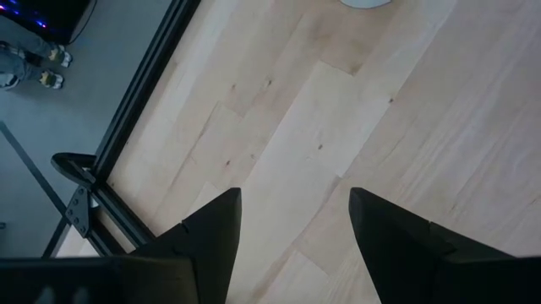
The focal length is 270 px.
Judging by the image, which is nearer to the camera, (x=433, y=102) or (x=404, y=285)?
(x=404, y=285)

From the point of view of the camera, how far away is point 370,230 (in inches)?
3.44

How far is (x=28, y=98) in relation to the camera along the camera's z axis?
217.9 centimetres

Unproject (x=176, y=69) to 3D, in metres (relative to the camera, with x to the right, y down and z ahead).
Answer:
(-0.140, -0.124, 0.396)

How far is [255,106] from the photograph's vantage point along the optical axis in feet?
1.107

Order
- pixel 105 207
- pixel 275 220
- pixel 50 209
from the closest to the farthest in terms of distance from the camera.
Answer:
pixel 275 220
pixel 105 207
pixel 50 209

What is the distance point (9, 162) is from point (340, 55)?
9.519ft

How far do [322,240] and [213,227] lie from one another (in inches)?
9.42

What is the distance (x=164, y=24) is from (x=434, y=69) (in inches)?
13.98

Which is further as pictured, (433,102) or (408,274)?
(433,102)

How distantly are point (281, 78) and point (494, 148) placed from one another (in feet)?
0.732

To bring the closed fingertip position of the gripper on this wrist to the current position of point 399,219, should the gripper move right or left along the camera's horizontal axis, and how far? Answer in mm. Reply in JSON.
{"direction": "right", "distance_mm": 26}

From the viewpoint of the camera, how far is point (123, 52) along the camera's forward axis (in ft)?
5.861

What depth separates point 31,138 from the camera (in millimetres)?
2100

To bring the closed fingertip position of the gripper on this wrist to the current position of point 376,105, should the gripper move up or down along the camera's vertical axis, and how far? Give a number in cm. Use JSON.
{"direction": "up", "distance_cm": 6.9}

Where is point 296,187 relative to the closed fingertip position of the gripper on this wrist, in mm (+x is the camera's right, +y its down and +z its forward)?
(16, 18, 197)

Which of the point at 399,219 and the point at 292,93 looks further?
the point at 292,93

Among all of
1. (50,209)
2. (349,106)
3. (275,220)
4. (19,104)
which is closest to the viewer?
(349,106)

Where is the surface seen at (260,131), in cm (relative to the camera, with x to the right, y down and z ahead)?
(-1.5, -2.8, 33.1)

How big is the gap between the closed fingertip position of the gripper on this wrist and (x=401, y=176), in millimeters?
193

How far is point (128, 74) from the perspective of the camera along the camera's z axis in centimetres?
173.9

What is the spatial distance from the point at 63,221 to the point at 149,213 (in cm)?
193.9

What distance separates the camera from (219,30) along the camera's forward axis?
0.371 meters

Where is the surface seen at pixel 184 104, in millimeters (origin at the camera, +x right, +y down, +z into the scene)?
(-124, -71, 383)

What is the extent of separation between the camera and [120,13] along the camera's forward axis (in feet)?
6.081

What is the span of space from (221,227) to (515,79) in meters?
0.290

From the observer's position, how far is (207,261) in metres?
0.066
